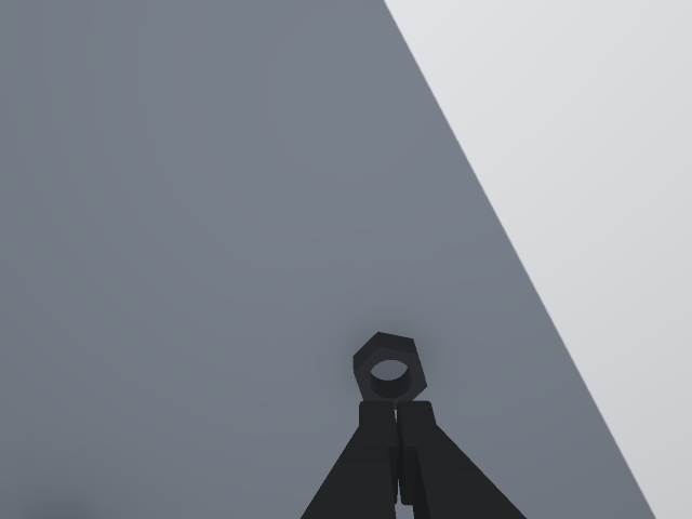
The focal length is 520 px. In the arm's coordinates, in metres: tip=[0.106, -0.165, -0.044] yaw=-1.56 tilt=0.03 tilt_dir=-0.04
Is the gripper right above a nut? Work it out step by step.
Nut: at (393, 387)
Spot straight below the gripper: (383, 345)
Error right in the picture ≈ 0.003 m
Error up in the picture ≈ -0.012 m
Picture right, in the arm's axes = (cos(yaw), sin(yaw)) = (cos(-1.56), sin(-1.56)) = (0.011, -1.000)
Picture up, in the arm's axes = (-sin(yaw), cos(yaw)) = (1.000, 0.011)
Move = error right × picture right + error up × picture up = 0.003 × (0.011, -1.000) + (-0.012) × (1.000, 0.011) = (-0.012, -0.003) m
New position = tip + move = (0.106, -0.165) + (-0.012, -0.003) = (0.094, -0.168) m
Distance to move = √((-0.012)² + (-0.003)²) = 0.012 m
Lined up (within 0.02 m)? 0.012 < 0.02, so yes
